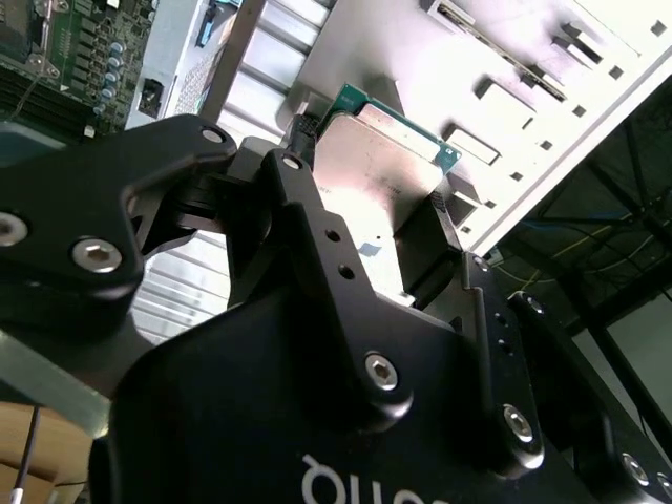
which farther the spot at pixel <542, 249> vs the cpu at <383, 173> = The spot at pixel <542, 249>.
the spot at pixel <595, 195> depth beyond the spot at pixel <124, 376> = 1.288 m.
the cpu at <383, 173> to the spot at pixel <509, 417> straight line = 0.090 m.
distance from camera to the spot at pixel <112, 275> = 0.062 m.
